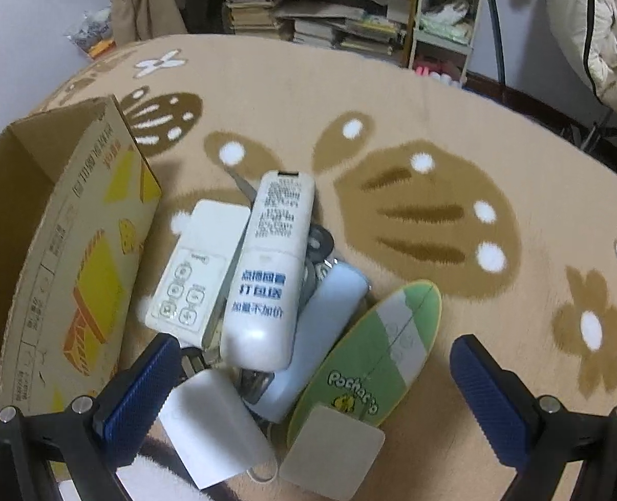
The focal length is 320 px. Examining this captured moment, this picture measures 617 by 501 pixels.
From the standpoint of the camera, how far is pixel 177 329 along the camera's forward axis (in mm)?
193

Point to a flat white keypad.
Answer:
(197, 268)

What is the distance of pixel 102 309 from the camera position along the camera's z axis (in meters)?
0.17

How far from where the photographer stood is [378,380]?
182 millimetres

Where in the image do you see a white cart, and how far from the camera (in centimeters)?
(445,7), 70.1 centimeters

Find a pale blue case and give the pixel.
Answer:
[312,340]

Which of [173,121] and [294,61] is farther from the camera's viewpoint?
[294,61]

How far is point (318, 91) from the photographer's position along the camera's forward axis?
0.33 meters

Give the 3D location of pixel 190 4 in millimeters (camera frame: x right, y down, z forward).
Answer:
(-488, -992, 920)

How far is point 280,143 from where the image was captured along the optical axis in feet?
0.94

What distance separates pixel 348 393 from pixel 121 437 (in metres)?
0.14

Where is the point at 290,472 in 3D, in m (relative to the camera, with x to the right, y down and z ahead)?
(-0.011, 0.122, 0.142)

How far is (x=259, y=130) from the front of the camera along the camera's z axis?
29.7 centimetres

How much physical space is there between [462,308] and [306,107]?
0.25 meters

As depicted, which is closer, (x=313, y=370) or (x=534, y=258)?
(x=313, y=370)

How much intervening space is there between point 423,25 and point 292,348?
3.270 feet

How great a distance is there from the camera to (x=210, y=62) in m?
0.38

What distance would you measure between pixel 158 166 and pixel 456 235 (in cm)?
27.8

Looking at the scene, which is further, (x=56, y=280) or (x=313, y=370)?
(x=313, y=370)

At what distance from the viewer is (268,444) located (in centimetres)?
15.3
